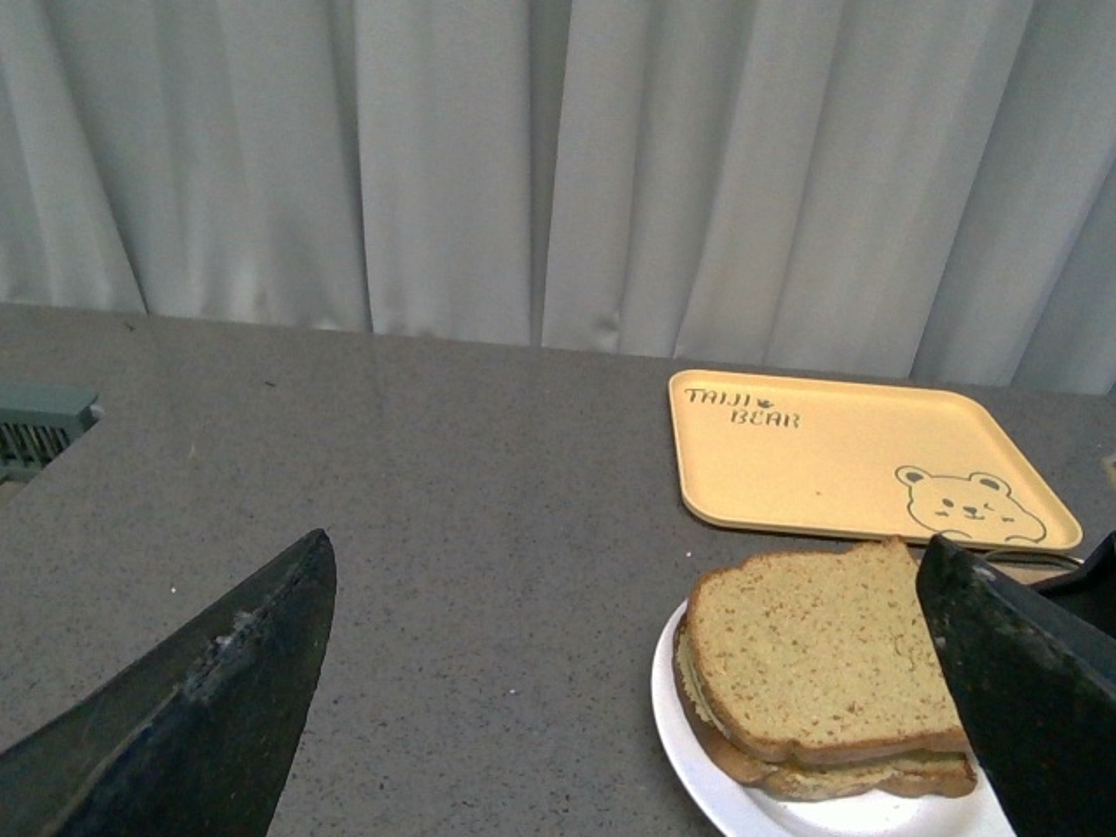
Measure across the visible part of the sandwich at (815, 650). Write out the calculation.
Real span: about 12.4 cm
Endpoints: (804, 551), (833, 797)
Span in the image = sqrt((833 - 804)^2 + (797 - 551)^2) = 248 px
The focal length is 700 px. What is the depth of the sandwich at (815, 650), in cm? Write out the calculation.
Depth = focal length * real span / span in the image = 700 * 12.4 / 248 = 35.0 cm
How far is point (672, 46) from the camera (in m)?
0.59
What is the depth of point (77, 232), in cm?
72.4
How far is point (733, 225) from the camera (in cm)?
64.9
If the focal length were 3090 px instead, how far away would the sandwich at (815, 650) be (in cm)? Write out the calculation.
Depth = focal length * real span / span in the image = 3090 * 12.4 / 248 = 154.5 cm
